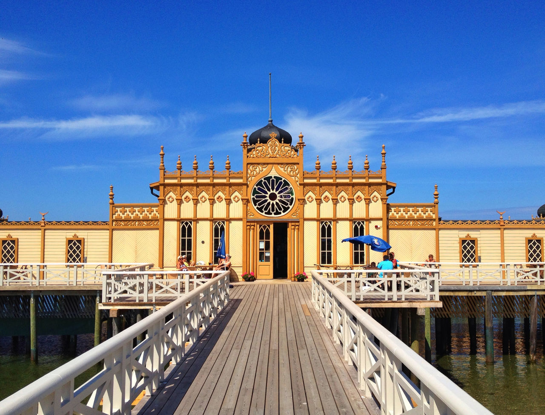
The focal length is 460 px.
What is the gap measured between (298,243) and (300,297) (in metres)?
6.42

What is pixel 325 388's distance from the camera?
6242mm

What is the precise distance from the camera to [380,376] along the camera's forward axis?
6.02m

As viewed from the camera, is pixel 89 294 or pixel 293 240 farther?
pixel 293 240

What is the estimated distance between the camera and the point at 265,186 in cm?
2286

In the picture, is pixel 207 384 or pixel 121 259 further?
pixel 121 259

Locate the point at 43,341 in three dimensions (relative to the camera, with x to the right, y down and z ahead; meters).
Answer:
(-11.29, 6.58, 22.67)

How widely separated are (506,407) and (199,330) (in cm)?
950

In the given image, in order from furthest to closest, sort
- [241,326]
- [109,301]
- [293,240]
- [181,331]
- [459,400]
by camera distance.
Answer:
1. [293,240]
2. [109,301]
3. [241,326]
4. [181,331]
5. [459,400]

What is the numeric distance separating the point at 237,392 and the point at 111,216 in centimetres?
1883

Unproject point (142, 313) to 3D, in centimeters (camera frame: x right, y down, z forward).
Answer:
(-505, 412, 1792)

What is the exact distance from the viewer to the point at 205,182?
904 inches

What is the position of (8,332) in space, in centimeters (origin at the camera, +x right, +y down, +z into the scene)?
(-1093, 516, 1905)

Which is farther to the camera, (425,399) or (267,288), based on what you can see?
(267,288)

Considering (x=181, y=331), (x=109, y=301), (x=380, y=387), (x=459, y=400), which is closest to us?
(x=459, y=400)

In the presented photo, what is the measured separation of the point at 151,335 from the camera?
20.8 feet

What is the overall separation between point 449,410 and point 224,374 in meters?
4.04

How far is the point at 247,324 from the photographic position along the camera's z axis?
1096cm

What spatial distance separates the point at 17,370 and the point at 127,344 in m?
14.4

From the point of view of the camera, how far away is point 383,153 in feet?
74.6

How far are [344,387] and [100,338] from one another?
13.6 meters

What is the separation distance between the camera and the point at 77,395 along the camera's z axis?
399 centimetres

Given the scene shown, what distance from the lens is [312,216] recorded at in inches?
891
